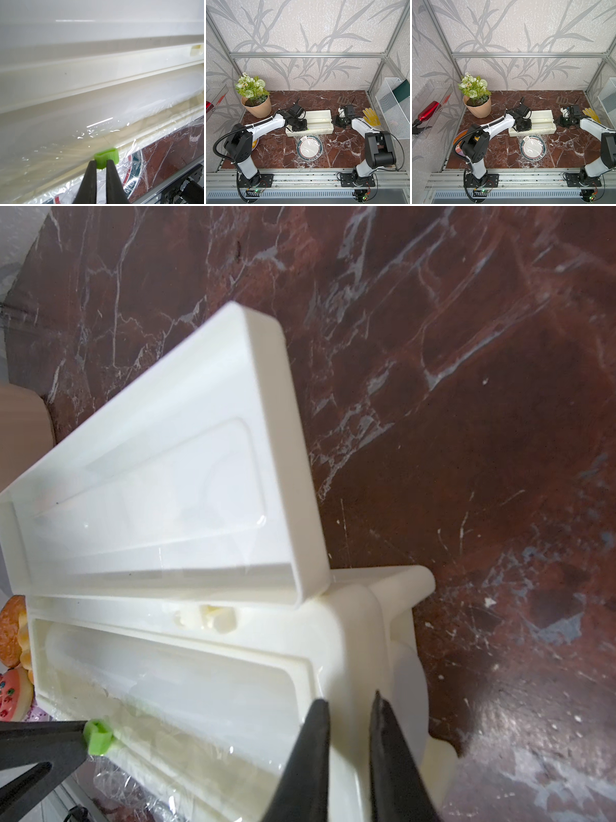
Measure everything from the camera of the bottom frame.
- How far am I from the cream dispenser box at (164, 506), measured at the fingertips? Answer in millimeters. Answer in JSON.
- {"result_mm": 96}
